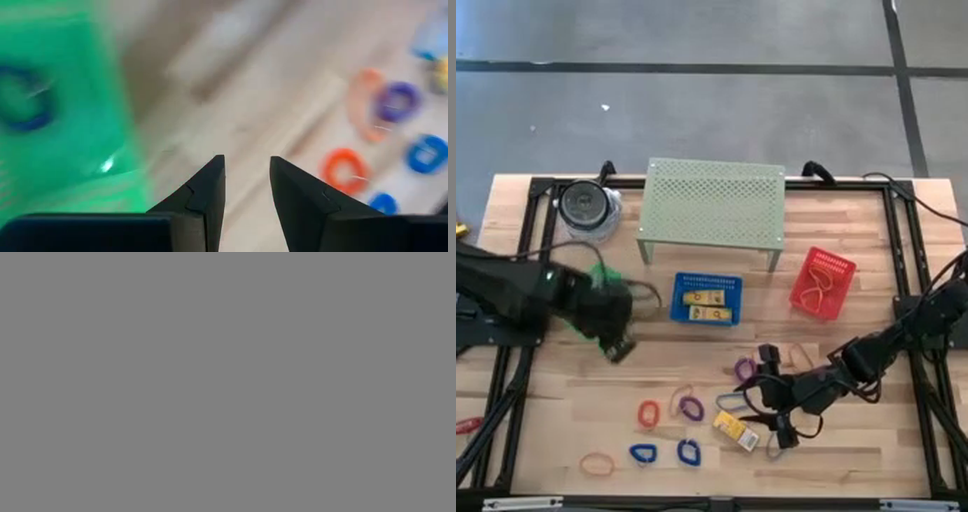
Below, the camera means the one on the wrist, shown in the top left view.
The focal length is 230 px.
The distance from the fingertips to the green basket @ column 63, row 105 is 0.150 m.
